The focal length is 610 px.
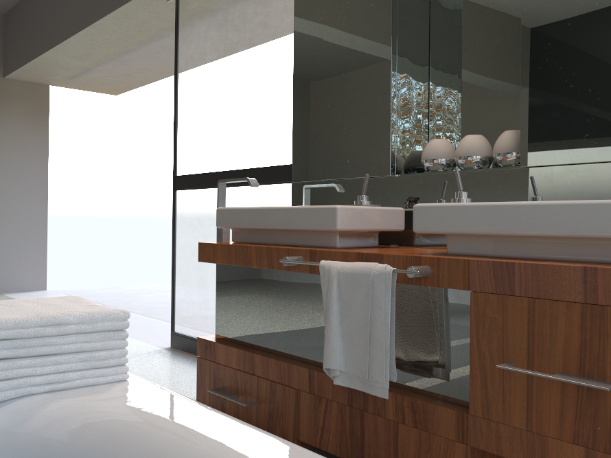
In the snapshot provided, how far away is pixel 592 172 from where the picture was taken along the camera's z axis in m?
1.79

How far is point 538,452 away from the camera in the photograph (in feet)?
4.70

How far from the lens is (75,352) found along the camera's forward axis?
1.07 m

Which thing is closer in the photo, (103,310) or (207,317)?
(103,310)

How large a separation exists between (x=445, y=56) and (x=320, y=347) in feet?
4.18

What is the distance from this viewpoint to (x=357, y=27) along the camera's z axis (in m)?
2.50

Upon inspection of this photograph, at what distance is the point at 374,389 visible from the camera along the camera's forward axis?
1696mm

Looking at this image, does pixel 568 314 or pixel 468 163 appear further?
pixel 468 163

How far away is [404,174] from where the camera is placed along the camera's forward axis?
2.35m

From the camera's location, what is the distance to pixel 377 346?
5.53 feet

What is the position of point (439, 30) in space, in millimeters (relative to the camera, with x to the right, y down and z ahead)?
(549, -812, 2475)

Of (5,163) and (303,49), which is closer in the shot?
(303,49)

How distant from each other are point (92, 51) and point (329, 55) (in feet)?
11.7

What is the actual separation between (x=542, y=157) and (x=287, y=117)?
3667 millimetres

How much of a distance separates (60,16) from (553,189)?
4723 mm

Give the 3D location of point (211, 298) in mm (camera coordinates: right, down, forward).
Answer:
(-1534, 1134, 10000)

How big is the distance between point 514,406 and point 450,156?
105 centimetres

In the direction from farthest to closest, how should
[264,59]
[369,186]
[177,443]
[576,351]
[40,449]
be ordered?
[264,59], [369,186], [576,351], [40,449], [177,443]

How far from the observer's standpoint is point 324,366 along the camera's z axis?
181cm

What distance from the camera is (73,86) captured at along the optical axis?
6.88m

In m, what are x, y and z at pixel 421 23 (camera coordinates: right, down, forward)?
(0.47, -0.84, 2.47)

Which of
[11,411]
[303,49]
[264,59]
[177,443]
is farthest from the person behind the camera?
[264,59]

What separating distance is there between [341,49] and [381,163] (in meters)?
0.55
